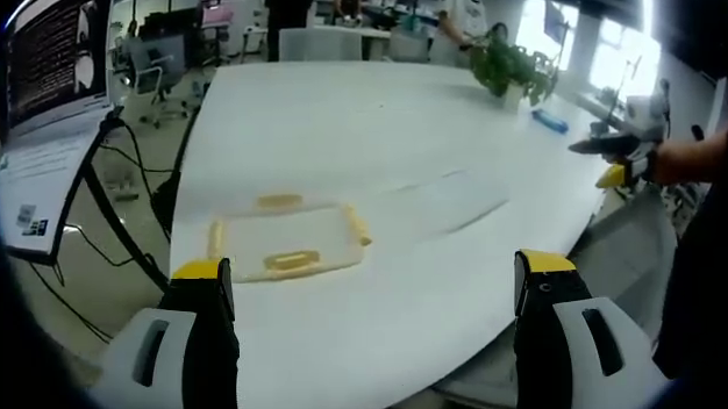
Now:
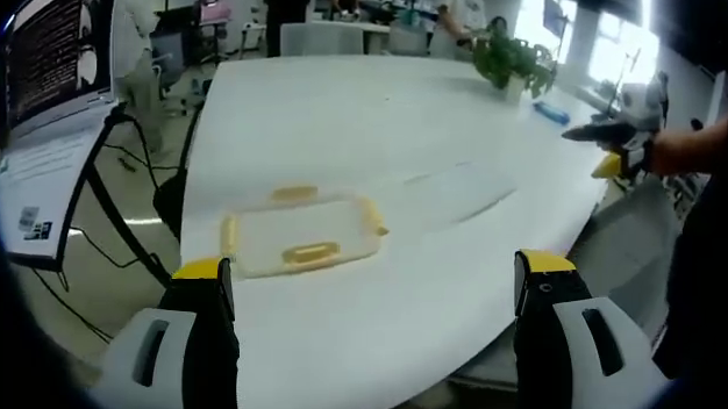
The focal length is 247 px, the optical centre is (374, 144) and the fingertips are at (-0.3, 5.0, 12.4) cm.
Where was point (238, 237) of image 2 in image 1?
[224, 242]
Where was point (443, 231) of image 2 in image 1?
[432, 241]
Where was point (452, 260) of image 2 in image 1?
[440, 271]
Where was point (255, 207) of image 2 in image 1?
[242, 213]
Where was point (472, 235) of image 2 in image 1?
[462, 245]
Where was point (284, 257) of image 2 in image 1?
[266, 264]
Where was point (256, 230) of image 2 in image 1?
[242, 236]
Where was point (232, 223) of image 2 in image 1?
[219, 228]
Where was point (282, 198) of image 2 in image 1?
[267, 205]
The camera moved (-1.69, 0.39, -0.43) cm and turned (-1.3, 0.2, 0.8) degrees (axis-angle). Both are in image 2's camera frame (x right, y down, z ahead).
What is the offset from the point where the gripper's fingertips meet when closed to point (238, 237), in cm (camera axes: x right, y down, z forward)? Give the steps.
Match in image 1: (224, 242)
Lens distortion: too large to triangulate
Estimated depth ≈ 25.4 cm
Right of the camera ≈ -16.6 cm
Down from the camera ≈ 11.5 cm
From the fingertips = (right, down, depth) - fingertips = (-16.6, 11.5, 25.4) - (-0.3, 5.0, 12.4) = (-16.3, 6.5, 13.0) cm
Between the fingers? no
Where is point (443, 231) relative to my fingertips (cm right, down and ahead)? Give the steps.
Match in image 1: (432, 241)
Lens distortion: too large to triangulate
Estimated depth ≈ 31.2 cm
Right of the camera ≈ 9.5 cm
Down from the camera ≈ 11.9 cm
From the fingertips = (right, down, depth) - fingertips = (9.5, 11.9, 31.2) - (-0.3, 5.0, 12.4) = (9.8, 6.9, 18.8) cm
Between the fingers? no
